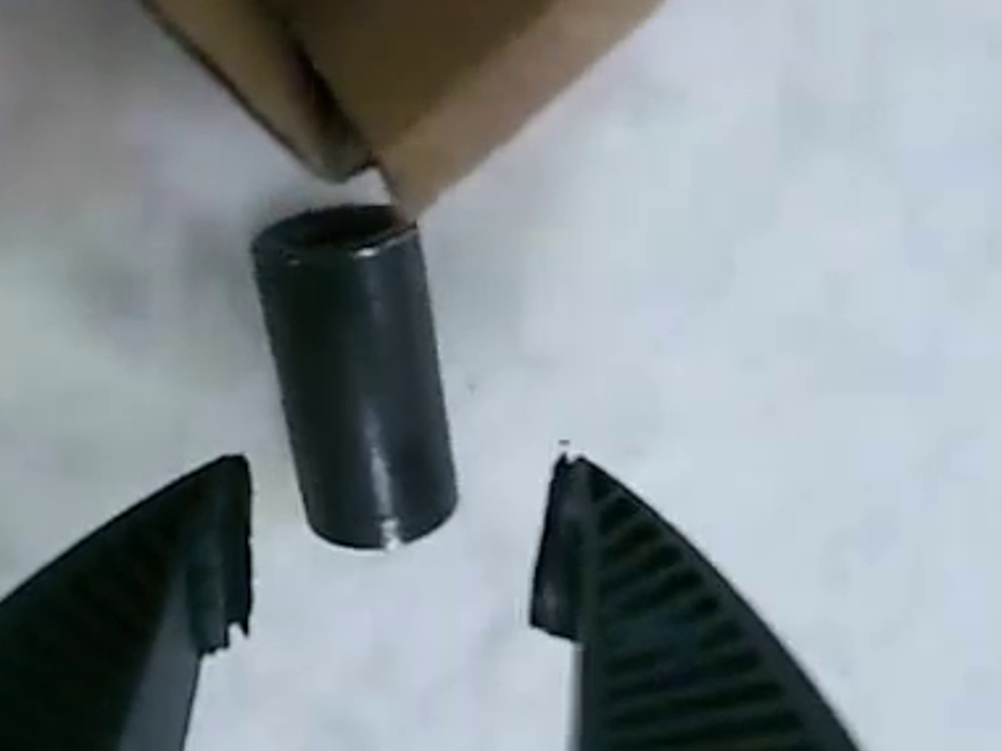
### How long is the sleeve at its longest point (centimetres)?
4.0 cm

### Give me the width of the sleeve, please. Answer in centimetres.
1.9 cm

